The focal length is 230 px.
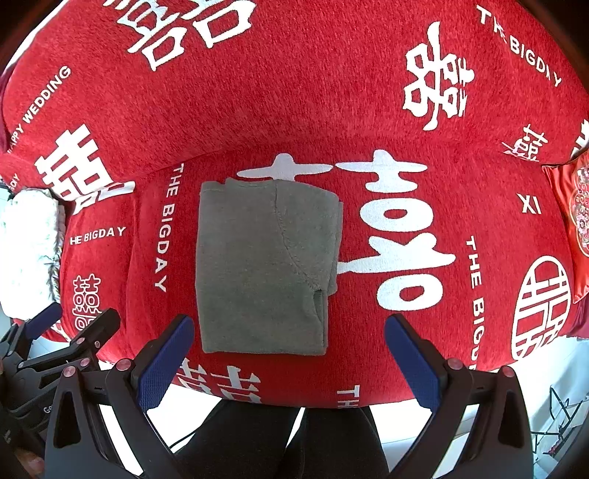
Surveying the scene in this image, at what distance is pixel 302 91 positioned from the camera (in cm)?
27.8

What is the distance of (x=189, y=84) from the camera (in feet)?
0.86

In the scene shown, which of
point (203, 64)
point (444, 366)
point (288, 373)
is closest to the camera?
point (444, 366)

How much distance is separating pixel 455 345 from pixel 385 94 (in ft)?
1.43

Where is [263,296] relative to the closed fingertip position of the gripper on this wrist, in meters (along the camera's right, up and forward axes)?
(-0.036, -0.027, 0.183)

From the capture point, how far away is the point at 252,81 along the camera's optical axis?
26.4cm

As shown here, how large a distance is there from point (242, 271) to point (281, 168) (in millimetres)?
212

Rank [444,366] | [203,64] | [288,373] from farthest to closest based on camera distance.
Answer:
[288,373] > [203,64] > [444,366]

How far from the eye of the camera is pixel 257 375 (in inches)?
13.59

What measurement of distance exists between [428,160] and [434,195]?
0.08 meters

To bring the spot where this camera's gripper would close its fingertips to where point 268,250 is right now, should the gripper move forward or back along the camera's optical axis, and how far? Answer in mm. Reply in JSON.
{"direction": "forward", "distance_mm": 197}

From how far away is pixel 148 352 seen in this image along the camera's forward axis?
7.8cm

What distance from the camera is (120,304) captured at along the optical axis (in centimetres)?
43.4

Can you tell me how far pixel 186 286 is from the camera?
385 millimetres

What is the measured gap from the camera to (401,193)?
361 mm

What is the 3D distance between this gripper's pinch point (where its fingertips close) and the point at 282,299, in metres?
0.18

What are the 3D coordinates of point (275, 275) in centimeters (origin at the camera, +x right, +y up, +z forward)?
(-1.8, -3.4, 31.5)

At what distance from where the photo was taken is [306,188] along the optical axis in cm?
35.1

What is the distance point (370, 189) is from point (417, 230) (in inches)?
4.34

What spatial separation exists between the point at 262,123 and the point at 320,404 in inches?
19.66

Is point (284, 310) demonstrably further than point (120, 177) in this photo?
No

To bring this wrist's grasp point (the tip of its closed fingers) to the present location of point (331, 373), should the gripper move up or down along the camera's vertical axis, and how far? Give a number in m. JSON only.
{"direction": "down", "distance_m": 0.162}

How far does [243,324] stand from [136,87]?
0.45m

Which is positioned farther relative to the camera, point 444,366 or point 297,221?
point 297,221

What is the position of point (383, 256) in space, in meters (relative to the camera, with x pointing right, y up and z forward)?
(0.152, -0.009, 0.340)

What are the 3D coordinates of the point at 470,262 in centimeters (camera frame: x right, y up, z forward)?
(34.1, -2.2, 32.2)

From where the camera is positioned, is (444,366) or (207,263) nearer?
(444,366)
